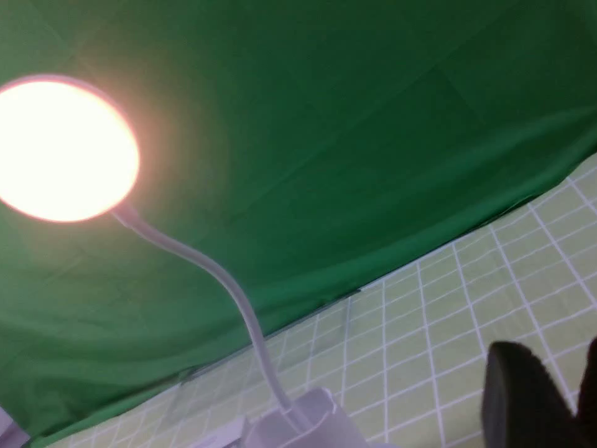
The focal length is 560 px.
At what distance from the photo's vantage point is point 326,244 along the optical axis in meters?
0.71

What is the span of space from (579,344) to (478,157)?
0.29m

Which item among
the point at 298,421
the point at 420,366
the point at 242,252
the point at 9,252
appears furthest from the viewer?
the point at 9,252

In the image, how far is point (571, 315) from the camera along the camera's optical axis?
0.43 m

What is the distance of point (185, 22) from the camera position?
64.1 cm

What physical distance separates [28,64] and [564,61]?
604 millimetres

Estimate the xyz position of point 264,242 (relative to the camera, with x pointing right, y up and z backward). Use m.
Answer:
(-0.043, -0.024, -0.724)

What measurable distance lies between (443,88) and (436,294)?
0.23m

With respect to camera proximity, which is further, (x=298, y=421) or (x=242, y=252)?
(x=242, y=252)

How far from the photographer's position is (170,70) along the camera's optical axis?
664 mm

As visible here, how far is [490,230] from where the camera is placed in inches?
24.60

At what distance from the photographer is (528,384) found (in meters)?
0.09

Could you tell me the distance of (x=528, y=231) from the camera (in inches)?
22.61

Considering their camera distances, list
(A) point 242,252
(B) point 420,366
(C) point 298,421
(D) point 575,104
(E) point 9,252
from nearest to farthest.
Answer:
1. (C) point 298,421
2. (B) point 420,366
3. (D) point 575,104
4. (A) point 242,252
5. (E) point 9,252

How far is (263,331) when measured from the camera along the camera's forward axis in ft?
2.47

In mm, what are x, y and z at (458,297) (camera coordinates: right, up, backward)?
(159, -74, -551)

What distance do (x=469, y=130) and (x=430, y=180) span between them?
0.07m

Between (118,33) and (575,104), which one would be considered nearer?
(575,104)

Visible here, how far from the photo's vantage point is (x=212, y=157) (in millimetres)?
695

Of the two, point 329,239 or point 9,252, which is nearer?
point 329,239

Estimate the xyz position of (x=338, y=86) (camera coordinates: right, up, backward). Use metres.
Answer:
(0.046, 0.156, -0.639)

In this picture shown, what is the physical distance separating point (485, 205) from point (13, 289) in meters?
0.64

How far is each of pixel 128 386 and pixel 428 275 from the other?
1.572 feet
